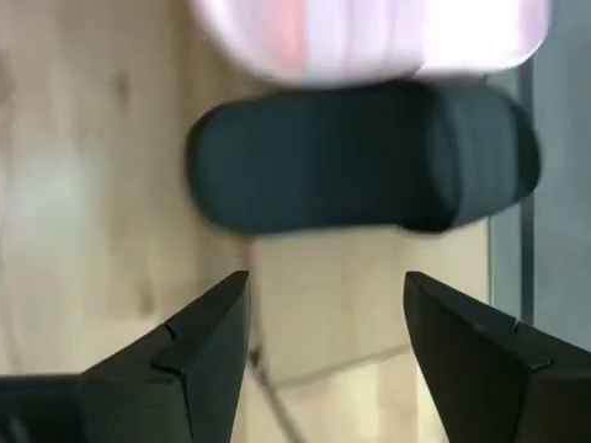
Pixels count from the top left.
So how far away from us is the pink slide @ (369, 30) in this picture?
Looking through the camera, the pink slide @ (369, 30) is about 21.3 cm away.

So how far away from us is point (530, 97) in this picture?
Seen from the camera, point (530, 97) lies at a depth of 157.4 cm.

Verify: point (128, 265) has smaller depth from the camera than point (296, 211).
No.

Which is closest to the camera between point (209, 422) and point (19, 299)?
Looking at point (209, 422) and point (19, 299), the camera sits closer to point (209, 422).

